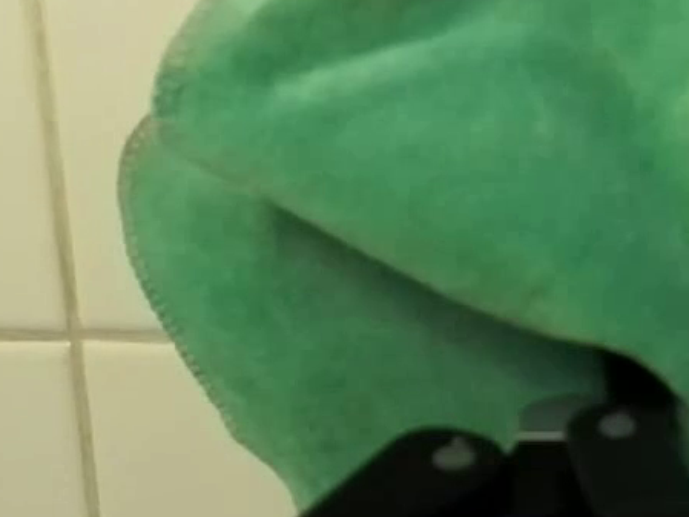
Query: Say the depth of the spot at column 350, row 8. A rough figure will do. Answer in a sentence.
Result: The picture puts the spot at column 350, row 8 at a depth of 14 centimeters.
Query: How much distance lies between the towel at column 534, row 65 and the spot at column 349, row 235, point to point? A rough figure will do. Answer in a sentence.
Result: The straight-line distance between the towel at column 534, row 65 and the spot at column 349, row 235 is 3 centimeters.
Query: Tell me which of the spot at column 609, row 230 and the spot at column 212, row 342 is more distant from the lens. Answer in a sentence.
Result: Of the pair the spot at column 609, row 230 and the spot at column 212, row 342, the one farther out is the spot at column 212, row 342.
